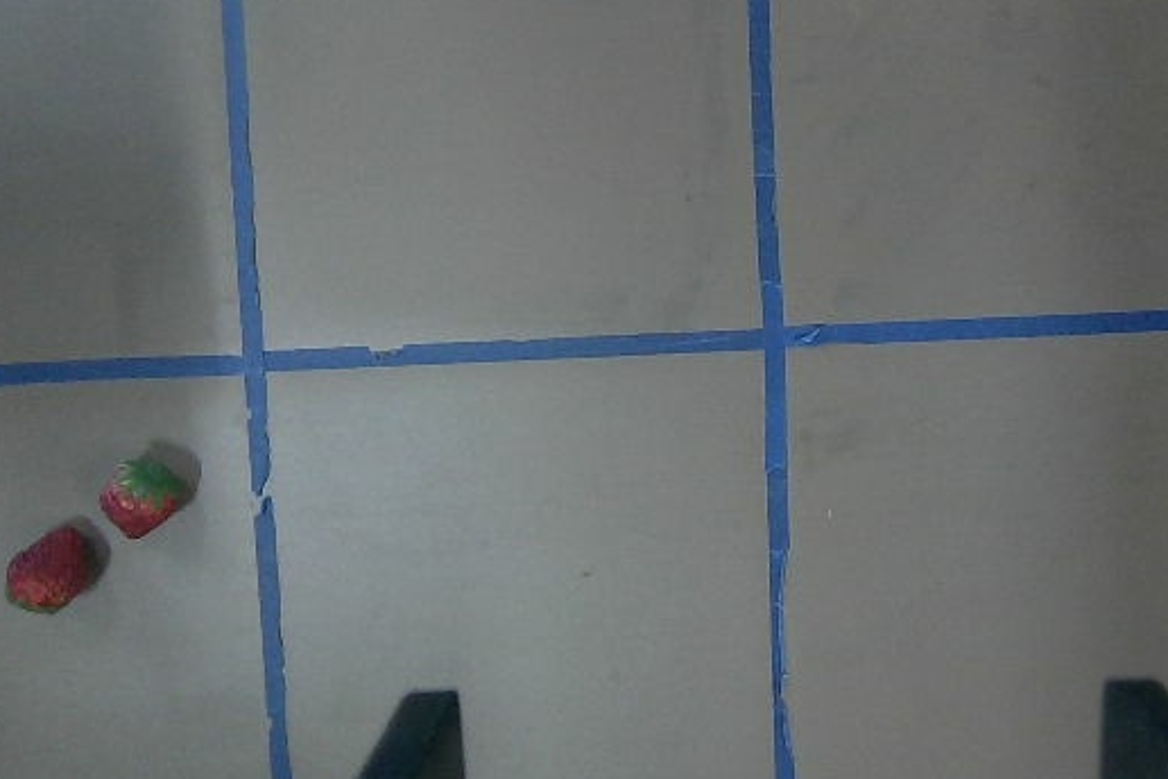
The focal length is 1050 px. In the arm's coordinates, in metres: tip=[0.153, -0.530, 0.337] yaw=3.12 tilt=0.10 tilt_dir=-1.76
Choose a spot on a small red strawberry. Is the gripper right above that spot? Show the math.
Small red strawberry: pixel (50, 571)
Going straight down, the gripper lands at: (718, 451)
Offset right in the image ≈ -0.302 m
Offset up in the image ≈ -0.046 m
Image right, in the arm's axes = (cos(yaw), sin(yaw)) = (cos(3.12), sin(3.12)) = (-1.000, 0.022)
Image up, in the arm's axes = (-sin(yaw), cos(yaw)) = (-0.022, -1.000)
Move = offset right · image right + offset up · image up = -0.302 · (-1.000, 0.022) + (-0.046) · (-0.022, -1.000) = (0.303, 0.039) m
New position = tip + move = (0.153, -0.530) + (0.303, 0.039) = (0.456, -0.491) m
Distance to move = √(0.303² + 0.039²) = 0.305 m
Lined up (within 0.02 m)? 0.305 ≥ 0.02, so no
